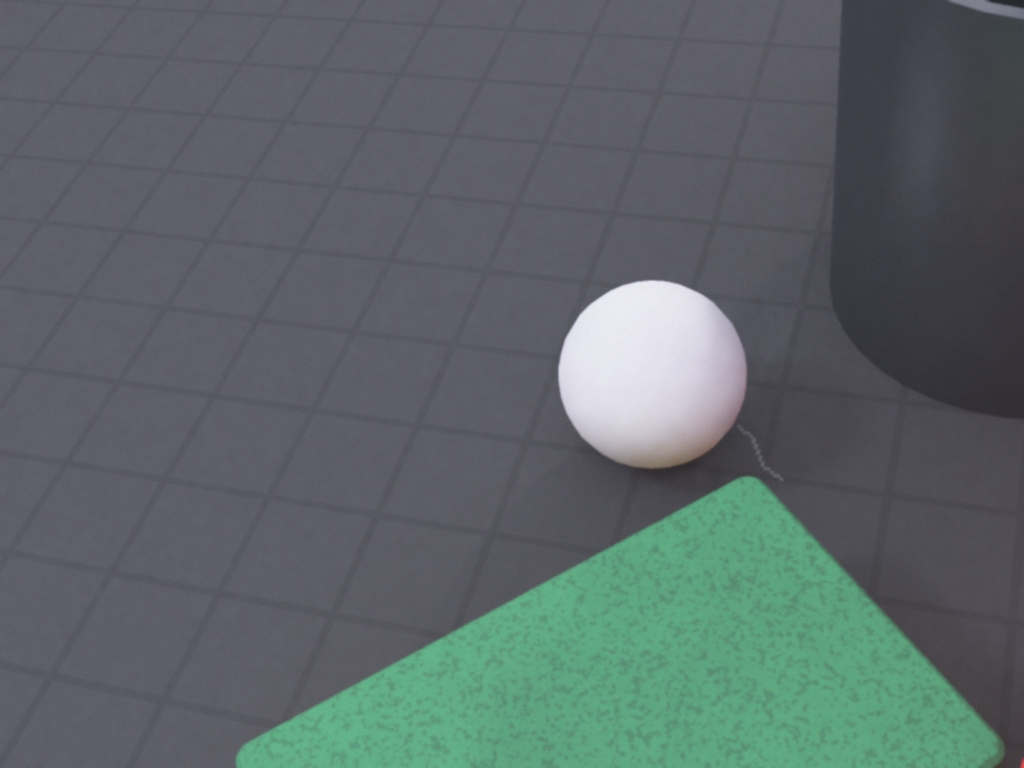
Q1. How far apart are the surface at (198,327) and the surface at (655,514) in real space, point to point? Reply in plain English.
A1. Around 5.2 inches, point to point.

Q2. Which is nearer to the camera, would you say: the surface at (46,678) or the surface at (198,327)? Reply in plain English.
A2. It looks like the surface at (46,678) is nearer.

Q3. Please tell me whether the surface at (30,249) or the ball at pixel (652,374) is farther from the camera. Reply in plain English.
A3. The surface at (30,249) is deeper.

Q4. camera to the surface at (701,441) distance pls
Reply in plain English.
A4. Around 11.5 inches.

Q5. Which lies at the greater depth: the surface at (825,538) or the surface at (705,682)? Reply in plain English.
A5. The more distant is the surface at (825,538).

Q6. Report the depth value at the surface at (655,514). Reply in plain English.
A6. Depth: 11.9 inches.

